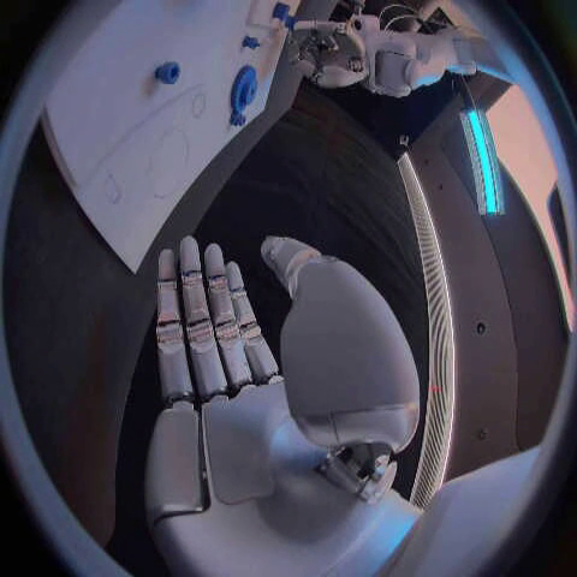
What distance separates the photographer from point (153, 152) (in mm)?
100
